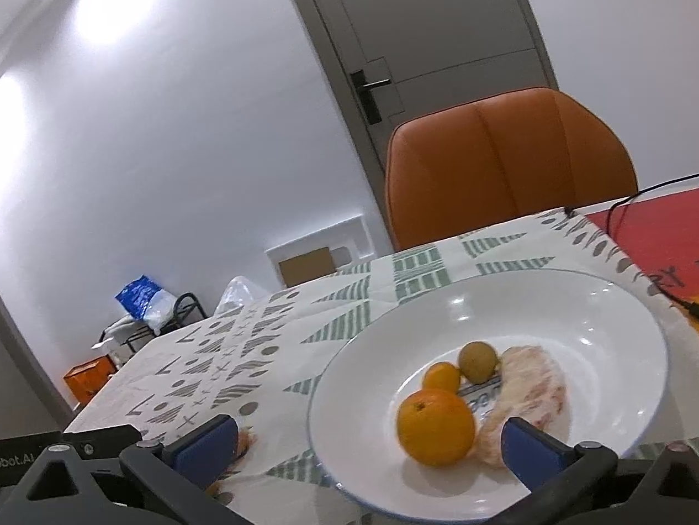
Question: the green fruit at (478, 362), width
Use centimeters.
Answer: 2.5

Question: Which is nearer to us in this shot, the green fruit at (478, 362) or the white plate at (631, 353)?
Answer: white plate

